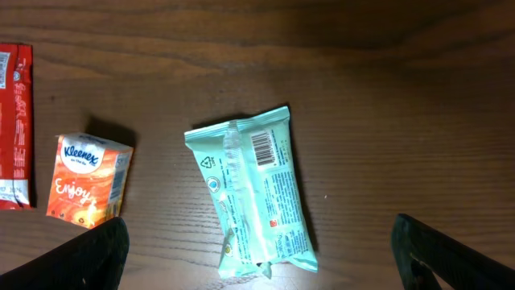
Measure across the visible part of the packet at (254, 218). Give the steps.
Real size ≈ 12.9 cm
Edges: (236, 120), (265, 274)
Size in the image = √((265 − 236)² + (274 − 120)²) = 157 px
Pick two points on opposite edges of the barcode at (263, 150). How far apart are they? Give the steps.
Real size ≈ 2.4 cm
Edges: (259, 133), (267, 163)
Size in the image = √((267 − 259)² + (163 − 133)²) = 31 px
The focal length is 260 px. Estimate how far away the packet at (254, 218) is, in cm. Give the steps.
Distance from the camera = focal length × real size ÷ size in the image = 260 × 12.9 ÷ 157 = 21.4 cm
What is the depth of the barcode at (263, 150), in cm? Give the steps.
Distance from the camera = focal length × real size ÷ size in the image = 260 × 2.4 ÷ 31 = 20.1 cm
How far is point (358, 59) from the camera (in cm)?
19.9
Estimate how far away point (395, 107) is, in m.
0.200
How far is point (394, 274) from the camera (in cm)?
21.8
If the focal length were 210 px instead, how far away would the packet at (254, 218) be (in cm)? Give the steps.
Distance from the camera = focal length × real size ÷ size in the image = 210 × 12.9 ÷ 157 = 17.3 cm
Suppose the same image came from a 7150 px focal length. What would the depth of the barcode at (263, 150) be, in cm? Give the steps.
Distance from the camera = focal length × real size ÷ size in the image = 7150 × 2.4 ÷ 31 = 553.5 cm
